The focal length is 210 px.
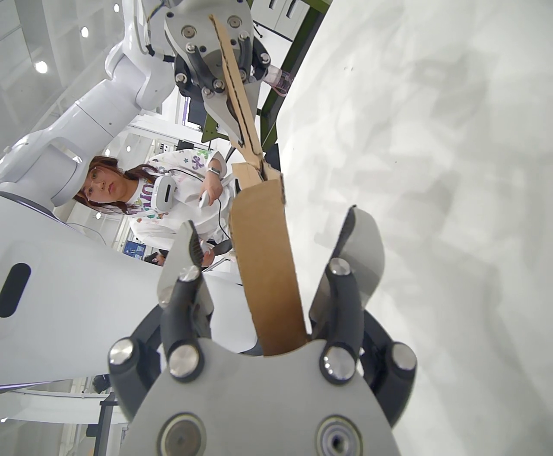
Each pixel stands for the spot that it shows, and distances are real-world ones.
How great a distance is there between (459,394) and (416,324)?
2.13 inches

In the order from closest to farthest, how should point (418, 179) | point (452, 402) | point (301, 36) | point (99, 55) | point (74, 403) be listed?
point (452, 402) < point (418, 179) < point (301, 36) < point (74, 403) < point (99, 55)

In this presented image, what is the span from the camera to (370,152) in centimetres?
24.8

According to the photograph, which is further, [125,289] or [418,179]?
[125,289]

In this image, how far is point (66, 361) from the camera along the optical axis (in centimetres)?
26.7

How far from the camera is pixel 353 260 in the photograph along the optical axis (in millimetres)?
85

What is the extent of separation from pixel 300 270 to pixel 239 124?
26.6 centimetres

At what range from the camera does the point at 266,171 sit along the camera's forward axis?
16.2 centimetres

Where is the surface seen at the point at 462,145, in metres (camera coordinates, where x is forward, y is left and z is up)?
(0.156, -0.155, 0.057)

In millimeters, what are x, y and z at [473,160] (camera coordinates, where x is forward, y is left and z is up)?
(148, -155, 43)

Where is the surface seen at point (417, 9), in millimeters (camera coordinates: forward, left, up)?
(202, -161, 228)

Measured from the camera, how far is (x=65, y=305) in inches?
10.77

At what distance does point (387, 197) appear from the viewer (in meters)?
0.217

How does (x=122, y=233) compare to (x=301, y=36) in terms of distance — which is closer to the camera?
(x=301, y=36)

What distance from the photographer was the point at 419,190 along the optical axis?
0.186 metres

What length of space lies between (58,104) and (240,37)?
6.248 meters

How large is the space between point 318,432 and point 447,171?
0.666 ft

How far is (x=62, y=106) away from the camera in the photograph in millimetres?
4004

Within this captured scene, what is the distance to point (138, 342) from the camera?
68 mm

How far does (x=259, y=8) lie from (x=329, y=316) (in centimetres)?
176.6

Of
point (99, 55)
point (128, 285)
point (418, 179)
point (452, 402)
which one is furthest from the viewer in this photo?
point (99, 55)

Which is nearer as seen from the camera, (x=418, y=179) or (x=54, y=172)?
(x=418, y=179)

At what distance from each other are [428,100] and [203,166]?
877 millimetres
